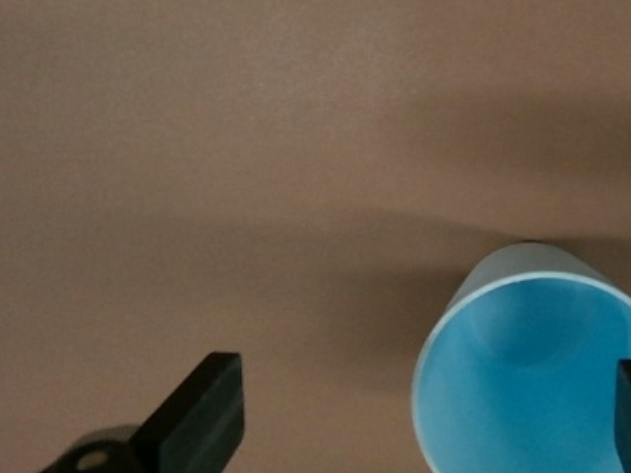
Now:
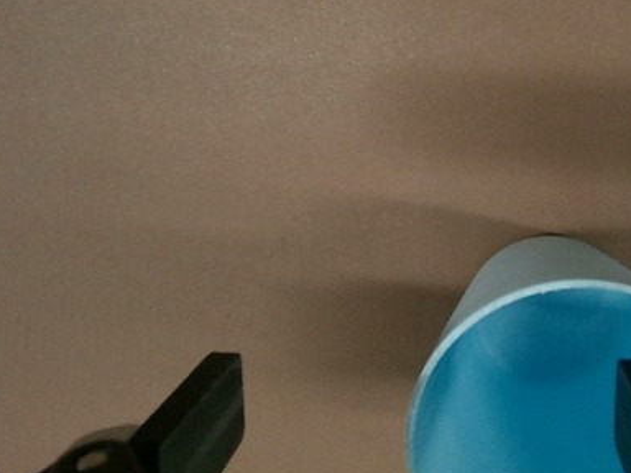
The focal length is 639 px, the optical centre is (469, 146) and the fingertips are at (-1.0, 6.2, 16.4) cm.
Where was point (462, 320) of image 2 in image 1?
[453, 305]
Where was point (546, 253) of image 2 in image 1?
[527, 256]
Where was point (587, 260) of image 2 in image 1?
[563, 262]
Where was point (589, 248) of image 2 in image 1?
[564, 253]
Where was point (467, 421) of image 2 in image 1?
[461, 395]
